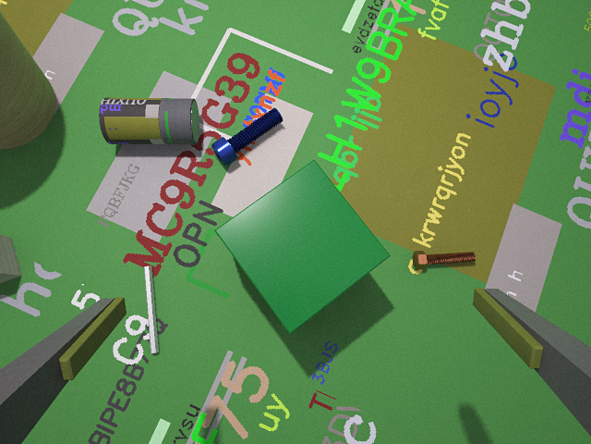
Estimate the straight-line distance from the gripper tips to the bolt seen at (440, 258). I need it in centimeters. Number only.
Answer: 13.7
Is point (176, 169) positioned to the left or right of the gripper in this frame?
Answer: left
To have my jaws aim straight at the battery, which way in my camera view: up or down?
Answer: up
How far should I advance the hand so its fingertips are level with the cube seen at (302, 245)? I need it in centimeters. Number only.
Answer: 6.0
What is the Euclidean distance from the gripper fingertips to the bolt seen at (245, 137)? I need it in centimeters. Number only.
Answer: 14.1
What's the range from the camera to the driver bit? I need it in centimeters. Number only.
Answer: 22.5
